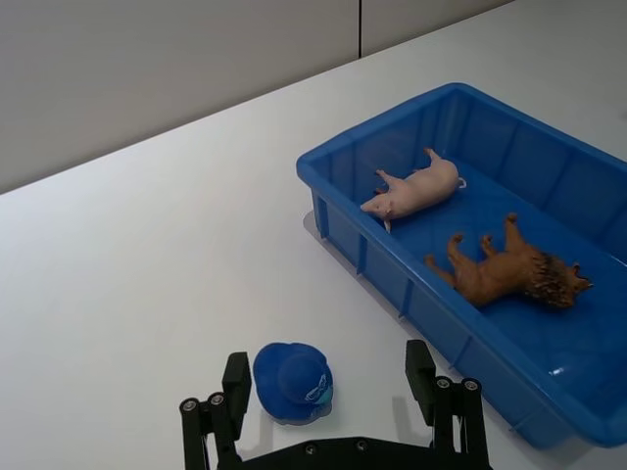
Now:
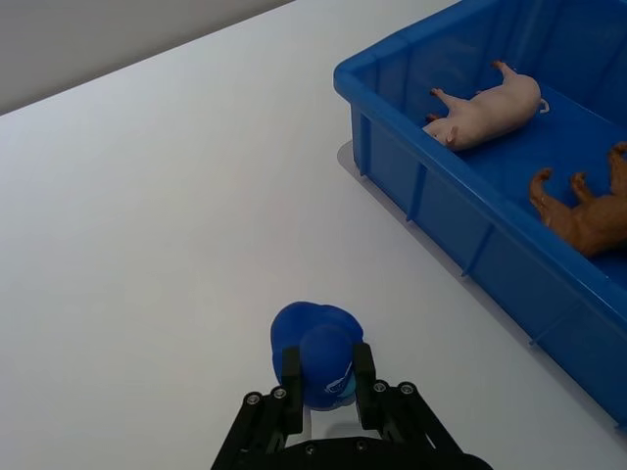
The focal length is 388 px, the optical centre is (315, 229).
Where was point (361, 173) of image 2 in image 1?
[322, 236]
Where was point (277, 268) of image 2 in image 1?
[254, 315]
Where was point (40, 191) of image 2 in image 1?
[52, 253]
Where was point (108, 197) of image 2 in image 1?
[111, 257]
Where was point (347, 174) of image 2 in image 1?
[311, 237]
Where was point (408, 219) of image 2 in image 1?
[357, 273]
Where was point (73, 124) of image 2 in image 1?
[80, 195]
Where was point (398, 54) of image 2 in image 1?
[346, 148]
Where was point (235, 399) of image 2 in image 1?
hidden
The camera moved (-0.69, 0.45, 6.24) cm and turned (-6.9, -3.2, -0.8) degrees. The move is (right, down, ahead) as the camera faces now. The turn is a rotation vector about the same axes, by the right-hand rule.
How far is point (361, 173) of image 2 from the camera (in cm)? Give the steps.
Match in image 1: (322, 236)
Lens distortion: small
Without the rotation = (322, 236) rotated by (6.9, 3.2, 0.8) degrees = (344, 189)
Disparity in x = 344 - 361 = -17 px
Pixels from centre = 344 - 315 = 29 px
Depth = (focal length · move right - pixels from centre · move ahead) / disparity = (388 · (-0.69) - 29 · 6.24) / (-17) = (-267.72 - 180.96) / (-17) = -448.68 / (-17) = 26.4 cm
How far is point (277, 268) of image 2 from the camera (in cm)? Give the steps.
Match in image 1: (254, 315)
Lens distortion: small
Without the rotation = (254, 315) rotated by (6.9, 3.2, 0.8) degrees = (276, 266)
Disparity in y = 266 - 268 = -2 px, too small to triangulate
Estimated depth ≈ 23.2 cm
